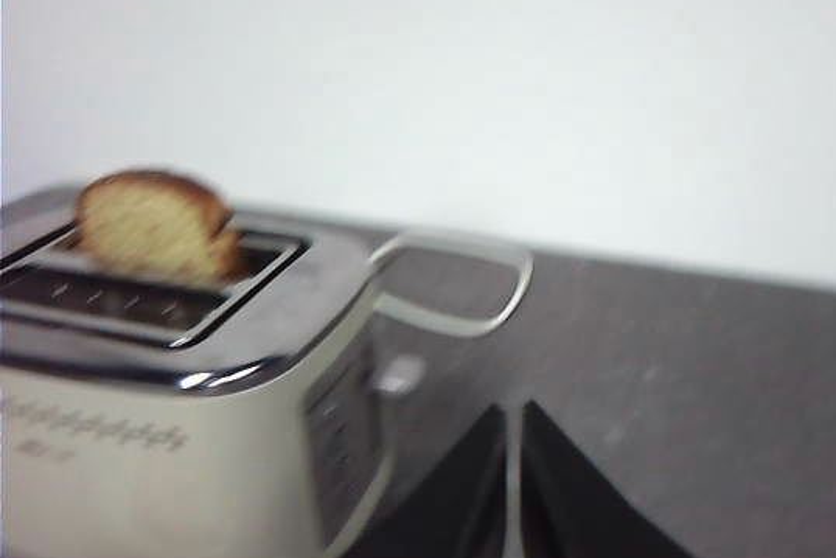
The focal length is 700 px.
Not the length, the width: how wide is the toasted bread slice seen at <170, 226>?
Probably around 6.1 centimeters.
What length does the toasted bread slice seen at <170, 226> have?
It's 9.8 centimeters long.
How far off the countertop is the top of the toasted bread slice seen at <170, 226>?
Its top is 22.5 centimeters up.
